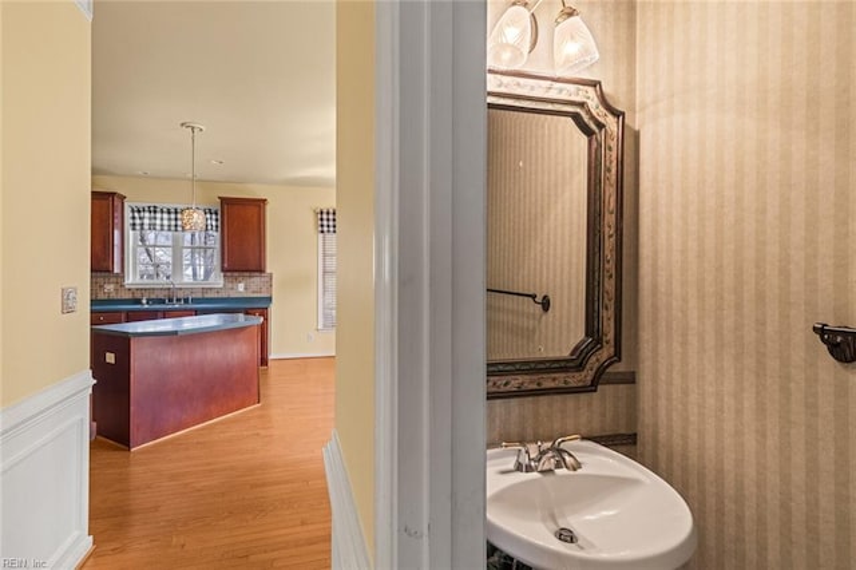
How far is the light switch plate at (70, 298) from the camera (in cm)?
178.9
